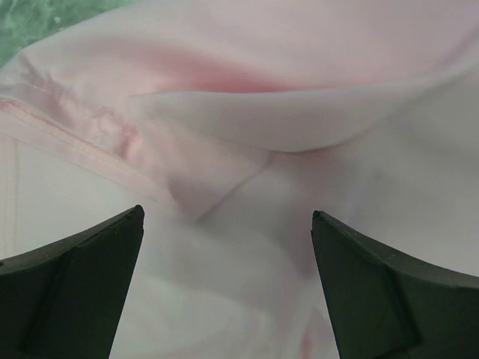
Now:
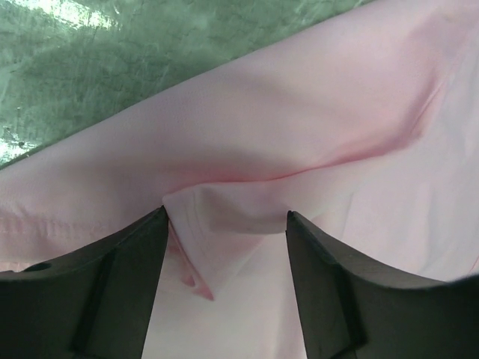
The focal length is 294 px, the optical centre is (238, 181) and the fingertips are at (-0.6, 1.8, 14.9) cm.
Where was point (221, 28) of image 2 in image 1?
out of view
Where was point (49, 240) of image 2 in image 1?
[59, 105]
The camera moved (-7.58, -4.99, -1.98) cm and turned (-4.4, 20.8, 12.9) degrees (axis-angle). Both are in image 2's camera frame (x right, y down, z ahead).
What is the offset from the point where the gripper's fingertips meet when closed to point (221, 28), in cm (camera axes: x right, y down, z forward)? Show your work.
Same point in image 1: out of view, so can't triangulate
Depth ≈ 13.9 cm
Right of the camera = (x - centre x) · depth / focal length = (221 - 238) · 13.9 / 294 = -0.8 cm
Down from the camera = (y - centre y) · depth / focal length = (28 - 181) · 13.9 / 294 = -7.2 cm
From the fingertips = (right, down, depth) - fingertips = (-0.8, -7.2, 13.9) - (-0.6, 1.8, 14.9) = (-0.2, -9.0, -1.0) cm
If I closed now, would that point be between the fingertips? no
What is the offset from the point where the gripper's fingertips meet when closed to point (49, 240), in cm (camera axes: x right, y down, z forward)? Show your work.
Same point in image 1: (59, 105)
Lens distortion: small
With the camera's turn undone = (59, 105) rotated by (4.4, -20.8, -12.9) degrees = (-172, 120)
Parallax in x = -172 - 49 = -221 px
Pixels from centre = -172 - 238 = -410 px
Depth = (focal length · move right - pixels from centre · move ahead) / parallax = (294 · (-7.58) - (-410) · (-1.98)) / (-221) = (-2228.52 - 811.8) / (-221) = -3040.32 / (-221) = 13.8 cm
Right of the camera = (x - centre x) · depth / focal length = (49 - 238) · 13.8 / 294 = -8.9 cm
Down from the camera = (y - centre y) · depth / focal length = (240 - 181) · 13.8 / 294 = 2.8 cm
From the fingertips = (right, down, depth) - fingertips = (-8.9, 2.8, 13.8) - (-0.6, 1.8, 14.9) = (-8.3, 1.0, -1.1) cm
If I closed now, would that point be between the fingertips? no
